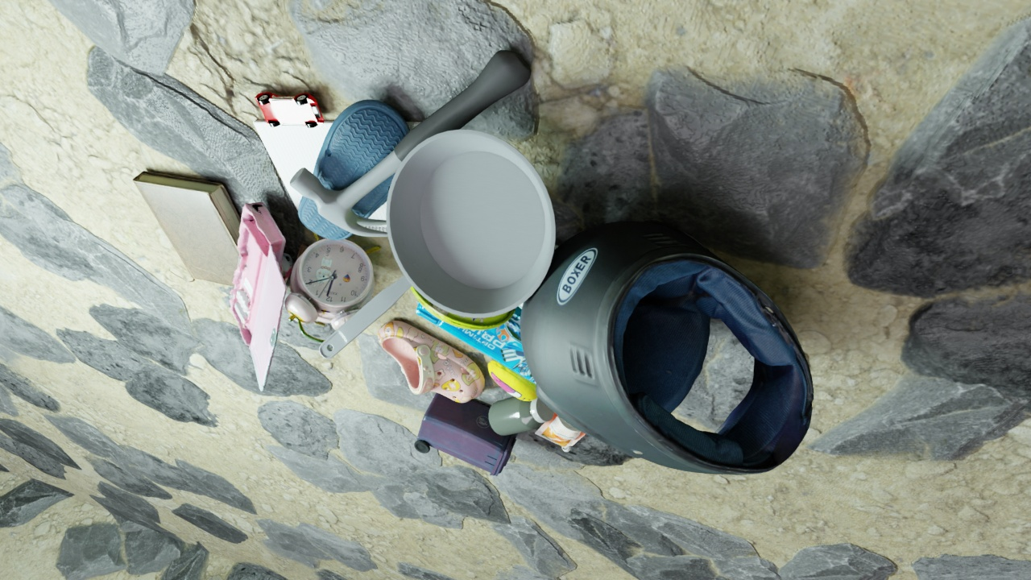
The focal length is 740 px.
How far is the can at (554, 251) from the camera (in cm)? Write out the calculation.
Edges: (559, 244), (521, 308)
Physical size ≈ 9.6 cm
Size in the image = √((559 − 521)² + (308 − 244)²) = 74 px
Distance = focal length × physical size ÷ size in the image = 740 × 9.6 ÷ 74 = 96.0 cm
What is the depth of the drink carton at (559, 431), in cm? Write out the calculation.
Edges: (543, 422), (575, 444)
Physical size ≈ 6.5 cm
Size in the image = √((575 − 543)² + (444 − 422)²) = 39 px
Distance = focal length × physical size ÷ size in the image = 740 × 6.5 ÷ 39 = 123.3 cm
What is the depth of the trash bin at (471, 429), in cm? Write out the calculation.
Edges: (422, 418), (513, 446)
Physical size ≈ 16.4 cm
Size in the image = √((513 − 422)² + (446 − 418)²) = 95 px
Distance = focal length × physical size ÷ size in the image = 740 × 16.4 ÷ 95 = 127.7 cm
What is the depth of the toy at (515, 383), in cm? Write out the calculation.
Edges: (487, 368), (536, 397)
Physical size ≈ 8.9 cm
Size in the image = √((536 − 487)² + (397 − 368)²) = 57 px
Distance = focal length × physical size ÷ size in the image = 740 × 8.9 ÷ 57 = 115.5 cm
